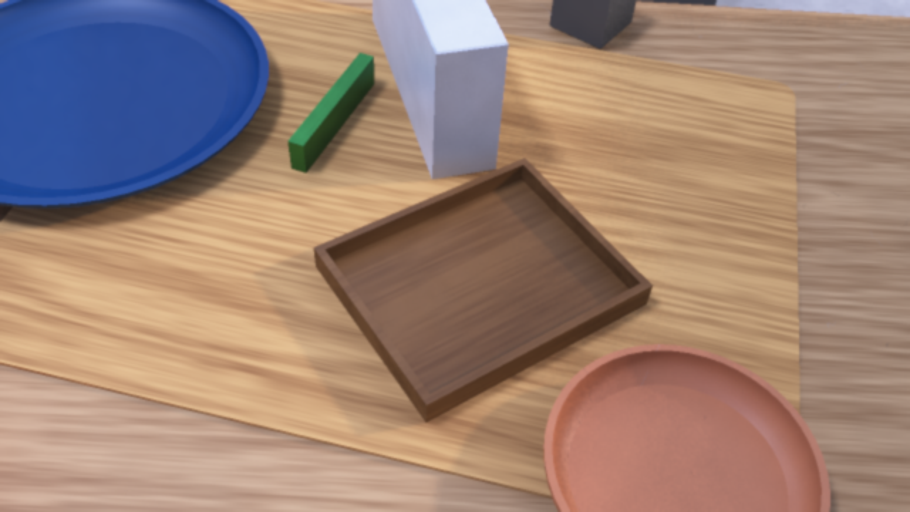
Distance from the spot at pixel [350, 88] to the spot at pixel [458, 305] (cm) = 14.2
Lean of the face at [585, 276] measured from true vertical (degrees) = 90
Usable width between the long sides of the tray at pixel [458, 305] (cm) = 8.7
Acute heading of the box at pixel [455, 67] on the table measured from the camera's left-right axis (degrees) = 74
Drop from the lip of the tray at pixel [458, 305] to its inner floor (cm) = 0.9
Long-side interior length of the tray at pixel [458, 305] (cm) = 10.7
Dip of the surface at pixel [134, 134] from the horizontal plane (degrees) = 0
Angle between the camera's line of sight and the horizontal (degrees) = 48
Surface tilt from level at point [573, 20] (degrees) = 90
